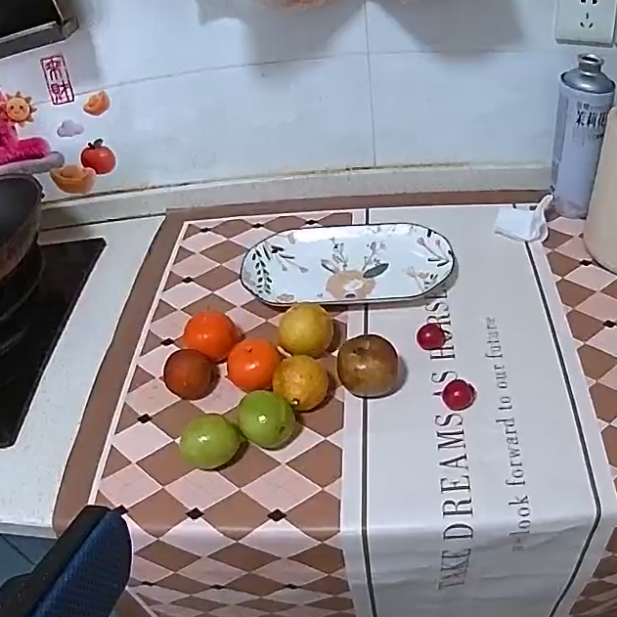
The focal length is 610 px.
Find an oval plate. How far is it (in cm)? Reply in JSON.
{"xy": [393, 262], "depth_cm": 80.1}
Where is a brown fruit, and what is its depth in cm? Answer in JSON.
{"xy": [366, 364], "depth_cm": 61.9}
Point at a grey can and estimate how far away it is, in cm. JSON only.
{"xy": [583, 90], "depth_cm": 73.2}
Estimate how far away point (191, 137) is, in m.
0.858
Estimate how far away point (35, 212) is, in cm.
70.0
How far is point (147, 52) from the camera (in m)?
0.750
